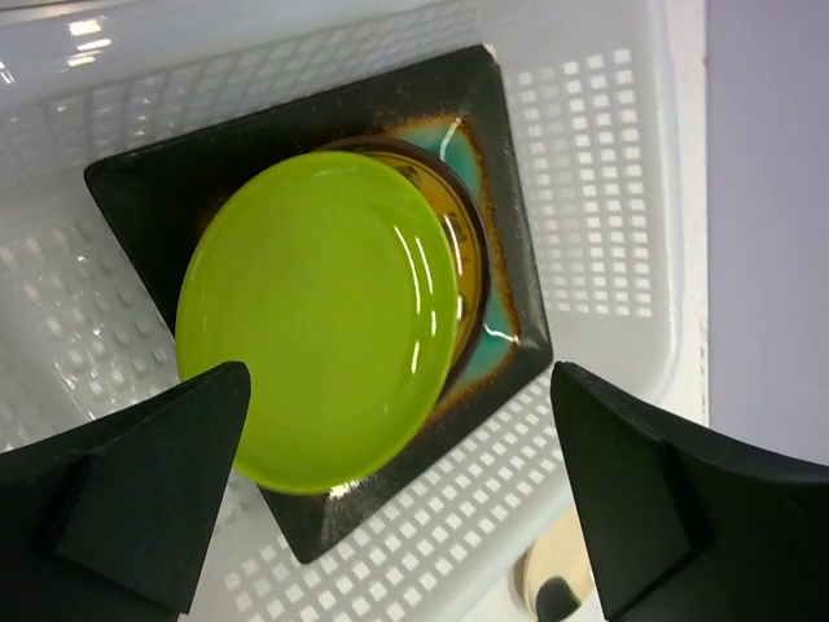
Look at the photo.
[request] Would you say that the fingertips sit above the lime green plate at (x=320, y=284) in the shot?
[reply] No.
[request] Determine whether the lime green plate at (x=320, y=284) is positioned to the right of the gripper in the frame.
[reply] No.
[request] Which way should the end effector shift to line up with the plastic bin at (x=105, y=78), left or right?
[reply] Left.
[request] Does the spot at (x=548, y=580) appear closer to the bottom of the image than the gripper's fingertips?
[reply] Yes.
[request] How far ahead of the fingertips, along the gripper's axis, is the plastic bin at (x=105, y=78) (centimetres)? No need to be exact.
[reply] About 4 cm.
